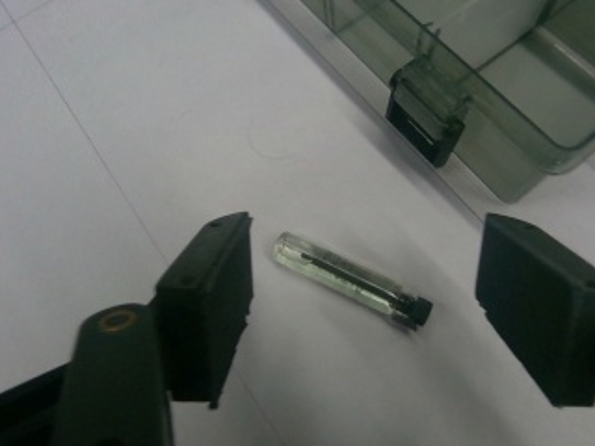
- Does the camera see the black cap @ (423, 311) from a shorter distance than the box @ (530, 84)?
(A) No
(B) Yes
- (B) Yes
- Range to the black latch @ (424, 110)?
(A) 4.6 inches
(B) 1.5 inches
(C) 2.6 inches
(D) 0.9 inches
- (A) 4.6 inches
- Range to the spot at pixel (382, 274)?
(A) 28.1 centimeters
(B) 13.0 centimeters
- (B) 13.0 centimeters
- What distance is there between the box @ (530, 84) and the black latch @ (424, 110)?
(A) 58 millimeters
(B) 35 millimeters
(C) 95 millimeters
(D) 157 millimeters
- (A) 58 millimeters
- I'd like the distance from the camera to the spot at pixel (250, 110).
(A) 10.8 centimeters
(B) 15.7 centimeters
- (B) 15.7 centimeters
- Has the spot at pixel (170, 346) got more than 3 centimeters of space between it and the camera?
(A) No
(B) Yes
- (B) Yes
